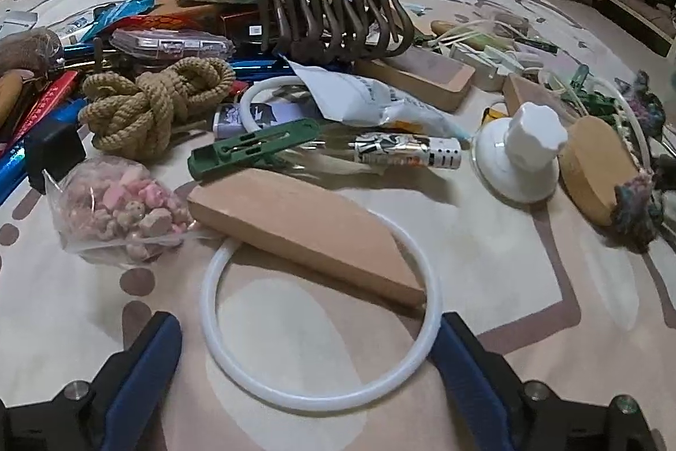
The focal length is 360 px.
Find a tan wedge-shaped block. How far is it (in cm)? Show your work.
Location: (299, 221)
Edges: (204, 185), (407, 263)
Apparent size = sqrt((407 - 204)^2 + (263 - 185)^2) = 217 px
Actual size ≈ 7.6 cm
Distance = focal length * actual size / apparent size = 360 * 7.6 / 217 = 12.6 cm
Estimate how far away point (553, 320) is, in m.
0.111
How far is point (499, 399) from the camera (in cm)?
6.6
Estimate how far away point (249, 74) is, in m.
0.204
